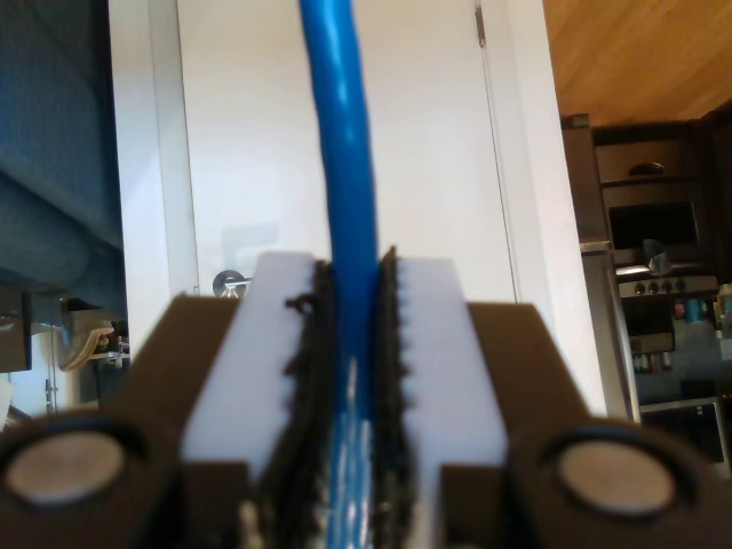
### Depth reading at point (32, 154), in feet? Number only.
3.6

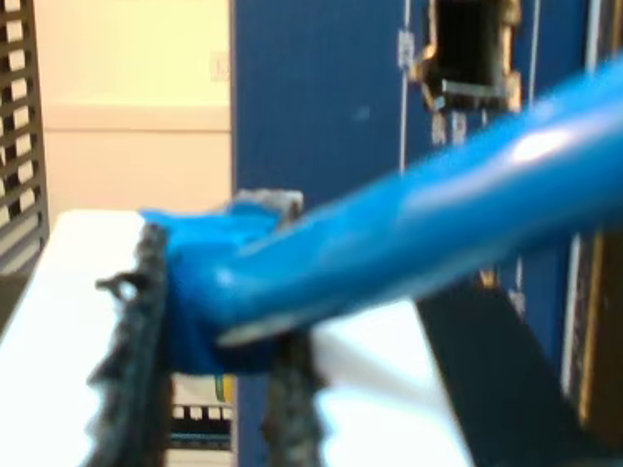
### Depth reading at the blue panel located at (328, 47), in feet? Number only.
0.4

